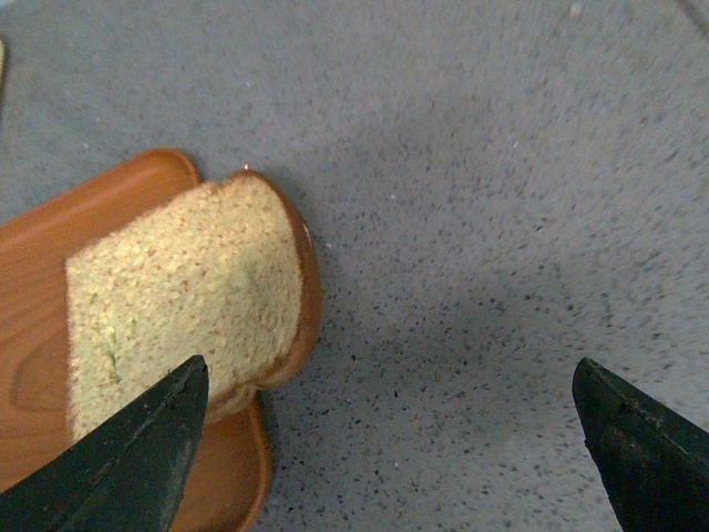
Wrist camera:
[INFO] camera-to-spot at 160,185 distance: 27.6 cm.
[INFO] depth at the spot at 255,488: 19.9 cm.
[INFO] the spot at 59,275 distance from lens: 27.2 cm.
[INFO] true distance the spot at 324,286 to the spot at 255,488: 9.9 cm.
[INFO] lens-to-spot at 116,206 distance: 27.8 cm.
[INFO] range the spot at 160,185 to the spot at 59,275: 8.3 cm.
